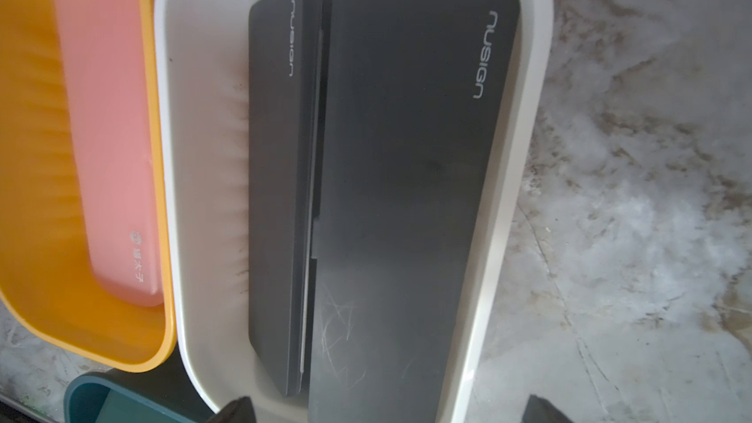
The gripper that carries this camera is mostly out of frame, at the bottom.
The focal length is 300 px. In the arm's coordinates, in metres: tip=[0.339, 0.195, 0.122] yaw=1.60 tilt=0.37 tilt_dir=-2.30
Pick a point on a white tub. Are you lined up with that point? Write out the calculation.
White tub: at (200, 11)
Spot straight below the gripper: (420, 338)
Offset right in the picture ≈ -0.108 m
Offset up in the picture ≈ 0.140 m
Picture right, in the arm's axes = (cos(yaw), sin(yaw)) = (cos(1.60), sin(1.60)) = (-0.029, 1.000)
Picture up, in the arm's axes = (-sin(yaw), cos(yaw)) = (-1.000, -0.029)
Move = offset right × picture right + offset up × picture up = -0.108 × (-0.029, 1.000) + 0.140 × (-1.000, -0.029) = (-0.137, -0.112) m
Target = tip + move = (0.339, 0.195) + (-0.137, -0.112) = (0.202, 0.083) m
Distance to move = √((-0.137)² + (-0.112)²) = 0.177 m
Lined up (within 0.02 m)? 0.177 ≥ 0.02, so no
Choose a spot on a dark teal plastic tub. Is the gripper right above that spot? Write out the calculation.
Dark teal plastic tub: at (141, 395)
Spot straight below the gripper: (420, 338)
Offset right in the picture ≈ -0.181 m
Offset up in the picture ≈ -0.061 m
Picture right, in the arm's axes = (cos(yaw), sin(yaw)) = (cos(1.60), sin(1.60)) = (-0.029, 1.000)
Picture up, in the arm's axes = (-sin(yaw), cos(yaw)) = (-1.000, -0.029)
Move = offset right × picture right + offset up × picture up = -0.181 × (-0.029, 1.000) + (-0.061) × (-1.000, -0.029) = (0.066, -0.179) m
Target = tip + move = (0.339, 0.195) + (0.066, -0.179) = (0.405, 0.016) m
Distance to move = √(0.066² + (-0.179)²) = 0.191 m
Lined up (within 0.02 m)? 0.191 ≥ 0.02, so no
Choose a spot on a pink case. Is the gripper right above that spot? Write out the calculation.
Pink case: at (97, 9)
Spot straight below the gripper: (420, 338)
Offset right in the picture ≈ -0.211 m
Offset up in the picture ≈ 0.164 m
Picture right, in the arm's axes = (cos(yaw), sin(yaw)) = (cos(1.60), sin(1.60)) = (-0.029, 1.000)
Picture up, in the arm's axes = (-sin(yaw), cos(yaw)) = (-1.000, -0.029)
Move = offset right × picture right + offset up × picture up = -0.211 × (-0.029, 1.000) + 0.164 × (-1.000, -0.029) = (-0.158, -0.216) m
Target = tip + move = (0.339, 0.195) + (-0.158, -0.216) = (0.181, -0.021) m
Distance to move = √((-0.158)² + (-0.216)²) = 0.268 m
Lined up (within 0.02 m)? 0.268 ≥ 0.02, so no
